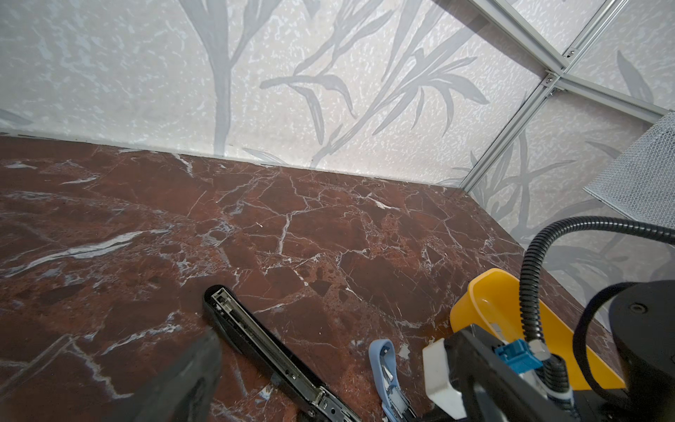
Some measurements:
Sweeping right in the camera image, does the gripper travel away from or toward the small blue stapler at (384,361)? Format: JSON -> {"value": "toward"}
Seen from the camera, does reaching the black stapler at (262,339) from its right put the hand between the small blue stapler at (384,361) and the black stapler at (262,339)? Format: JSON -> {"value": "yes"}
